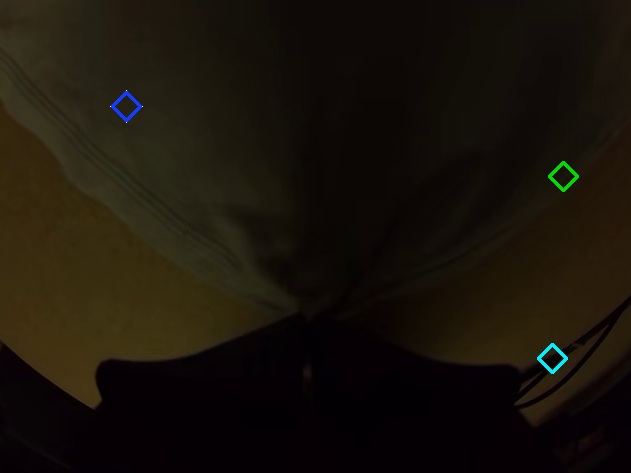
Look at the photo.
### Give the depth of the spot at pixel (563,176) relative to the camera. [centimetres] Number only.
7.5

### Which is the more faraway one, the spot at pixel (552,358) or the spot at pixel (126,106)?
spot at pixel (552,358)

